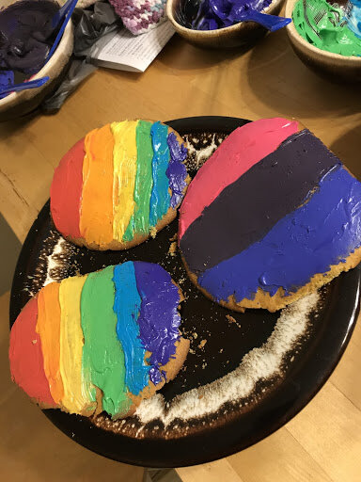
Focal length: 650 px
Question: Am I right that the rainbow frosted cookie at <100, 341> is wider than 6.9cm?
A: Yes
B: No
Answer: A

Question: Where along the depth axis is the rainbow frosted cookie at <100, 341>, counting from the camera?
A: 45cm
B: 5cm
C: 10cm
D: 21cm
Answer: A

